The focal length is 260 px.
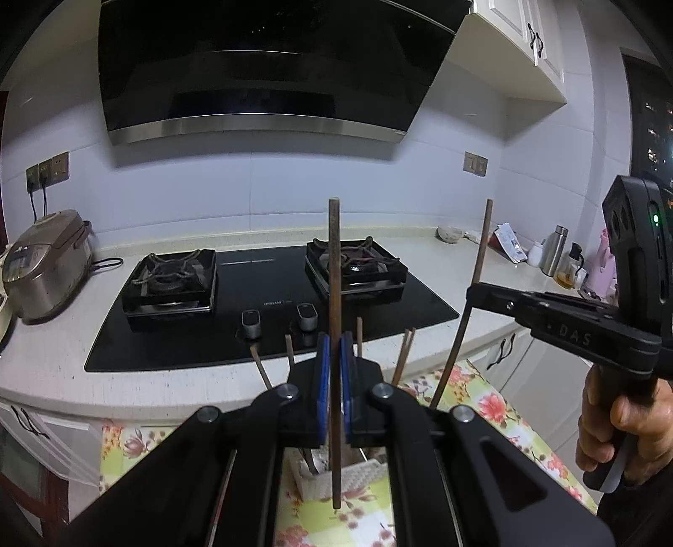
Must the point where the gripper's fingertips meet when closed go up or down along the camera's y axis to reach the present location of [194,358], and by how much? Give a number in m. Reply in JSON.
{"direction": "down", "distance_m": 0.100}

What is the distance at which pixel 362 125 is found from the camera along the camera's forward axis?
2.226ft

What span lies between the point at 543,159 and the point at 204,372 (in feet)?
4.834

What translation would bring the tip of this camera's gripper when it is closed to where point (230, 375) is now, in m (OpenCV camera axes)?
(-0.164, 0.117, 0.230)

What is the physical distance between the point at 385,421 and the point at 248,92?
704 mm

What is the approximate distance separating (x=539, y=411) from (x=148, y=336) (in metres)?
1.401

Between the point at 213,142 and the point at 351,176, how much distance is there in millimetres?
481

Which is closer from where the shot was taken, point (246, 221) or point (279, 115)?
point (279, 115)

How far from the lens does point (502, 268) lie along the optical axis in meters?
0.874

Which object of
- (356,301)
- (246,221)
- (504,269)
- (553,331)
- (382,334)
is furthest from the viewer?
(504,269)

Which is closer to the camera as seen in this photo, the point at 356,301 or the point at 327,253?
the point at 356,301

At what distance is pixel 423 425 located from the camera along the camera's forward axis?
0.063 metres

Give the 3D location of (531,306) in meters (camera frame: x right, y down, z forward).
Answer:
(0.117, 0.017, 0.121)

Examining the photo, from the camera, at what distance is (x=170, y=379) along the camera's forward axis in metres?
0.327

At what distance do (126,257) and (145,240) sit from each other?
0.314ft

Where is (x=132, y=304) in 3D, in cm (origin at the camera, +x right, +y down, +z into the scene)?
(-42.3, 5.5, 41.7)

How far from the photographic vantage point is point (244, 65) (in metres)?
0.430

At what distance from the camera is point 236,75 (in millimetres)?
448

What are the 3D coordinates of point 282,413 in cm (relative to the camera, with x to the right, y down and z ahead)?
(-1.6, 4.2, 7.2)

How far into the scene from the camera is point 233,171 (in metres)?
0.713

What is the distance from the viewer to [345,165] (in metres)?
0.833

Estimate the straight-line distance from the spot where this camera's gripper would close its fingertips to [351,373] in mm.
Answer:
39

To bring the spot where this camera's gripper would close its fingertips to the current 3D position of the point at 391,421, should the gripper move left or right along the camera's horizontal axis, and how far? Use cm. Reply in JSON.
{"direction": "right", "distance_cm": 1.7}

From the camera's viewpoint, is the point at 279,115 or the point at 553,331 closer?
the point at 553,331

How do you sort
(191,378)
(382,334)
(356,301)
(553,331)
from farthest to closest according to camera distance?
(356,301) > (382,334) > (191,378) > (553,331)

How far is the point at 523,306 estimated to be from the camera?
0.130m

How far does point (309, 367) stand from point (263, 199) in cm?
78.6
